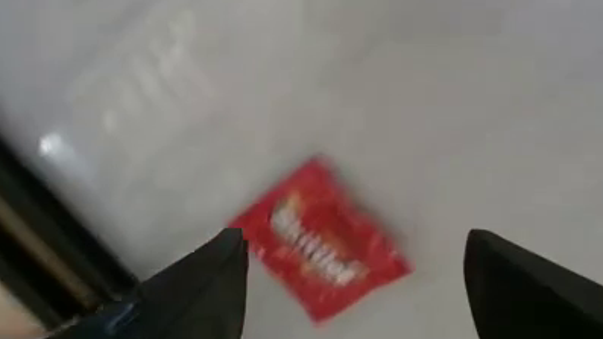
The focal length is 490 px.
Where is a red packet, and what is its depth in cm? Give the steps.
Position in the image: (319, 243)
Edges: (272, 189), (364, 294)
Apparent span = sqrt((364 - 272)^2 + (294 - 189)^2) = 140 px
Actual span ≈ 8.2 cm
Depth = focal length * actual span / apparent span = 490 * 8.2 / 140 = 28.7 cm
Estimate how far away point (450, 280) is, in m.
0.282
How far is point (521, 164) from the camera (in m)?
0.246
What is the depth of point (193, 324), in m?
0.071
